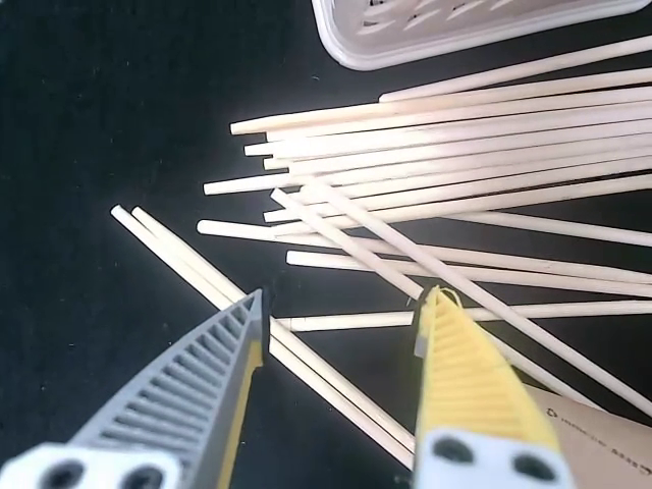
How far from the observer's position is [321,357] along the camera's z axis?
7.73 inches

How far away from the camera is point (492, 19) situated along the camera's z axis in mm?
180

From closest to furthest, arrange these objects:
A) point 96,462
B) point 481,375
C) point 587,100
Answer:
point 96,462, point 481,375, point 587,100

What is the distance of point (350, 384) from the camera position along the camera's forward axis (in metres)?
0.195

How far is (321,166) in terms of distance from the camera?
19.4cm

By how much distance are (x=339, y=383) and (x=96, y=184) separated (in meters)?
0.132

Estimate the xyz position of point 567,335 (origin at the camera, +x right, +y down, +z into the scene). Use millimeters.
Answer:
(107, 41, 196)

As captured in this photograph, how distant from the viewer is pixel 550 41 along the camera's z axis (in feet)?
0.645

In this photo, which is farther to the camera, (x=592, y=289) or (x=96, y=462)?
(x=592, y=289)

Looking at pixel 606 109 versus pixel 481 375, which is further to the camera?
pixel 606 109

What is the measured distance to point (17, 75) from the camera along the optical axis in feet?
0.641

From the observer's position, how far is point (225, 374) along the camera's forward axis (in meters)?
0.100

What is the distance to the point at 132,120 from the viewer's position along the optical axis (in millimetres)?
196

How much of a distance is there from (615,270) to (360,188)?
0.367 ft

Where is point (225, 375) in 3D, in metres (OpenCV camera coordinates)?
(-0.019, 0.029, 0.100)

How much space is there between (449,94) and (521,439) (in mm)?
151

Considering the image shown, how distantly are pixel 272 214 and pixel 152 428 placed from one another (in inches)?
4.76

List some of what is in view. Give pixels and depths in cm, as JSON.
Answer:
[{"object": "basket", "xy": [457, 31], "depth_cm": 18.6}, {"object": "chopsticks", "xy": [457, 132], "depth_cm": 19.4}]
